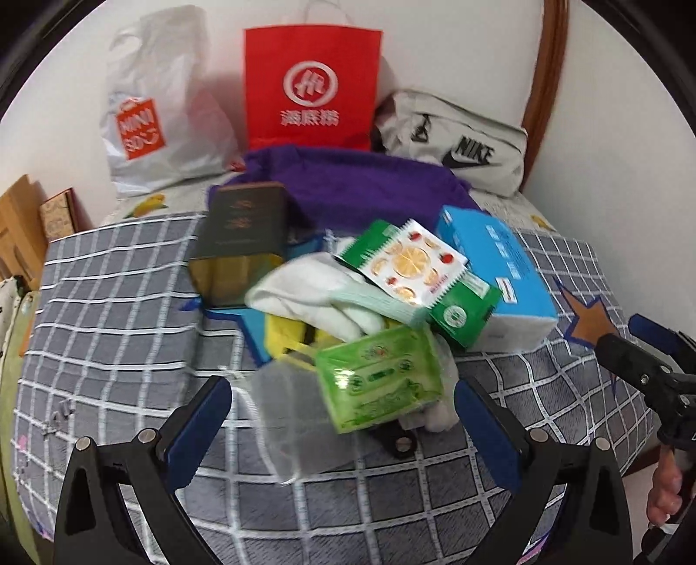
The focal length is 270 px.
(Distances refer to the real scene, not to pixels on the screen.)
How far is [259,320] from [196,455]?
0.16m

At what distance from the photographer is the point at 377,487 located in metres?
0.14

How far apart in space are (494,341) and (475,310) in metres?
0.05

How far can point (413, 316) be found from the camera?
0.17m

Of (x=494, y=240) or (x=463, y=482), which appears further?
(x=494, y=240)

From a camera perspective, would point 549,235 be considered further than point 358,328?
Yes

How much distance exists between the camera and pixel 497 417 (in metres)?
0.07

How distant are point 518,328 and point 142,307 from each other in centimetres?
34.5

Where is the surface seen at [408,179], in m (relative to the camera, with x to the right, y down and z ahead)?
(0.114, -0.215, 0.423)

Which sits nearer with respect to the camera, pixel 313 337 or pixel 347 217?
pixel 313 337

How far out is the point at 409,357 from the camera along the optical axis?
0.514ft

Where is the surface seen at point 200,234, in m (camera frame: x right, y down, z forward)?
(-0.119, -0.057, 0.196)

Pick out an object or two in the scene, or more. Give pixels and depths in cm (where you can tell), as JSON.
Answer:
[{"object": "dark tin box", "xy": [239, 244], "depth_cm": 18.8}, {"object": "green snack packet", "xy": [461, 304], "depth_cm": 18.5}, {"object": "light green wipes pack", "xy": [379, 383], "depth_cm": 15.2}, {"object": "clear plastic pouch", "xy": [283, 413]}, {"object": "white cloth", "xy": [313, 296], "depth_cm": 16.8}, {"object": "orange-print sachet", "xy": [409, 265], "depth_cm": 19.8}]

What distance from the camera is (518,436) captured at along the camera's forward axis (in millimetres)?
61

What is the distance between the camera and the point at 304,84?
328 millimetres

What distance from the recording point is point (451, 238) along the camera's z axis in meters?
0.25

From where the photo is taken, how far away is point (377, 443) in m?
0.16

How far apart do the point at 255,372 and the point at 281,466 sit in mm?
68
